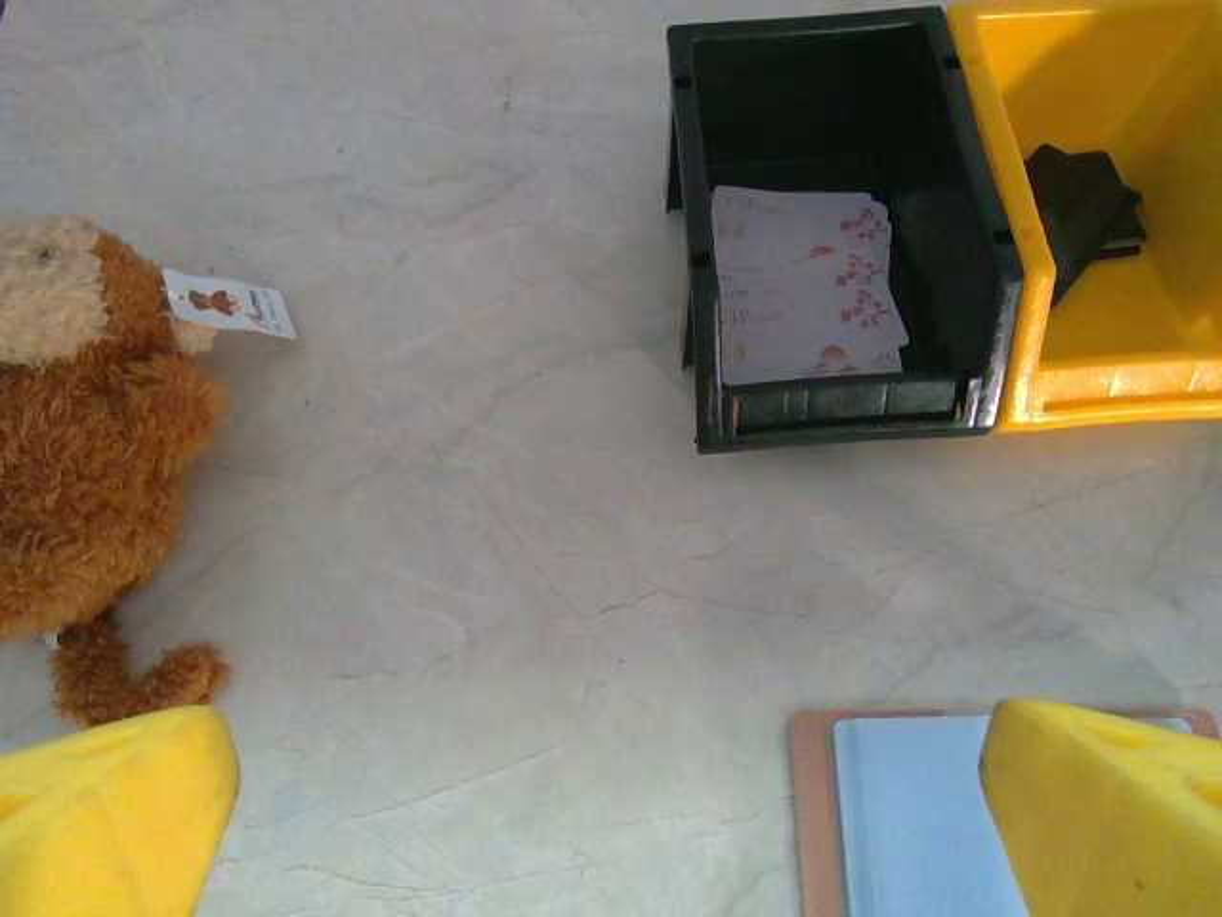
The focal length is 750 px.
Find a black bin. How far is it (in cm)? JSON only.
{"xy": [825, 104], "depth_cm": 34.7}
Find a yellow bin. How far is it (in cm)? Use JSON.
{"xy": [1117, 77], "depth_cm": 34.0}
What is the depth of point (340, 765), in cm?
29.4
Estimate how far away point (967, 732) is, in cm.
27.6
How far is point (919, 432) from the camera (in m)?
0.30
